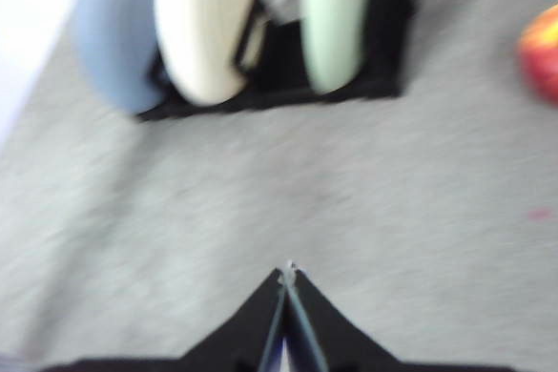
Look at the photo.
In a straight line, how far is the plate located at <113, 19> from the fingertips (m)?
0.436 metres.
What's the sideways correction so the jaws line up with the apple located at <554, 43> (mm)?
Right: 184 millimetres.
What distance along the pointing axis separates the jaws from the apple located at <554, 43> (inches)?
8.0 inches.
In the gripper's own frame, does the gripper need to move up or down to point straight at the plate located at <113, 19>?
Up.
